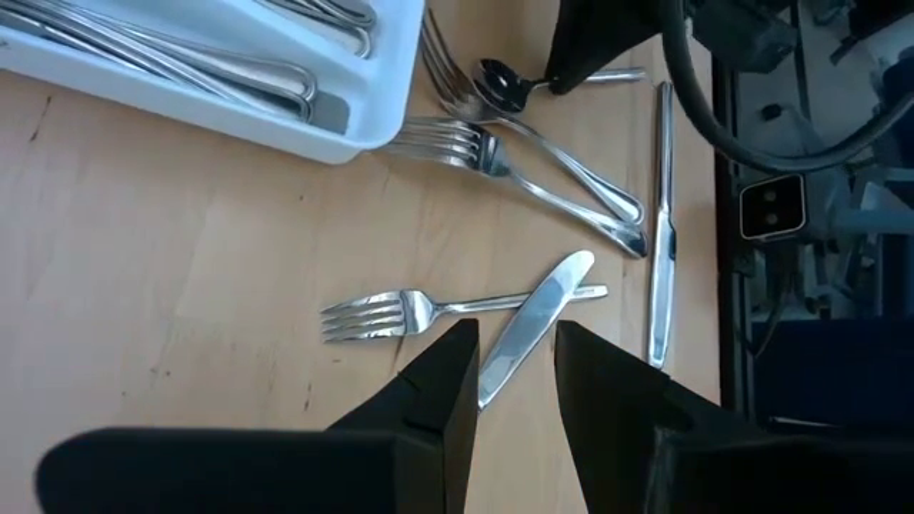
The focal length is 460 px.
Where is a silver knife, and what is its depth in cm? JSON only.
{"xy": [534, 319], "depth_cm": 25.6}
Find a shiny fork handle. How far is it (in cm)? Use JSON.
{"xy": [620, 202], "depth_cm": 30.7}
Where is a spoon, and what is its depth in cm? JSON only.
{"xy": [506, 87], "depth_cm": 28.6}
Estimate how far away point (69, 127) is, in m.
0.187
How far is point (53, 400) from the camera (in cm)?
16.7
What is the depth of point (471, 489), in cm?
22.5
